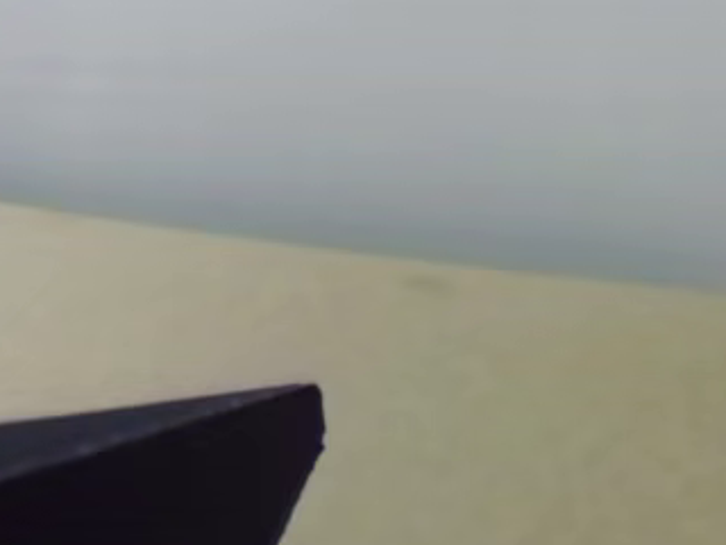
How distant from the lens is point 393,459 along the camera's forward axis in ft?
1.14

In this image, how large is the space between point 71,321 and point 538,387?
0.28 metres

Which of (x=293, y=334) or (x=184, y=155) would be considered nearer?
(x=293, y=334)

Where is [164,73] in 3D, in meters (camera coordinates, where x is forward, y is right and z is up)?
(0.612, -0.168, 0.156)

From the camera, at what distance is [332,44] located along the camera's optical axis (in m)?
0.58

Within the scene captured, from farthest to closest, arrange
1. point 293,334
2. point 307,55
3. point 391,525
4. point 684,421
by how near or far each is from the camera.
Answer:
point 307,55 > point 293,334 > point 684,421 > point 391,525

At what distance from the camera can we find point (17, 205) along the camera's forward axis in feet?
2.12

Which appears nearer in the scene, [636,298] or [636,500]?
[636,500]

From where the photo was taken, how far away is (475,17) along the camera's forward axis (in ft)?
1.82

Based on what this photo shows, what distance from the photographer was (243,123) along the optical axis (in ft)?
2.02

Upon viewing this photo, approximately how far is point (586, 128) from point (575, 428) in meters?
0.28

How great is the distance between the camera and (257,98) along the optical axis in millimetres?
606

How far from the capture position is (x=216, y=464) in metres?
0.08

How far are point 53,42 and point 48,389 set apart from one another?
363 mm

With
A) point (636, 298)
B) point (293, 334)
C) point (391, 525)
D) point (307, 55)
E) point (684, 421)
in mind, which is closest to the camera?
point (391, 525)

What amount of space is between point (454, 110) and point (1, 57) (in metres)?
0.41

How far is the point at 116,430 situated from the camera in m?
0.07

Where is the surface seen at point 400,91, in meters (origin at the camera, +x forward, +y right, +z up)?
(0.585, 0.026, 0.137)

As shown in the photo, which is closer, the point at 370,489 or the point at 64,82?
the point at 370,489

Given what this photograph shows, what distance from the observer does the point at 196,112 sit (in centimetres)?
61.9

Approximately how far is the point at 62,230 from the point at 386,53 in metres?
0.29

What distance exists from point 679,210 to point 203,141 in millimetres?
391

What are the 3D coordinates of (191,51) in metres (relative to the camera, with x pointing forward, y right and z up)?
(0.602, -0.144, 0.172)
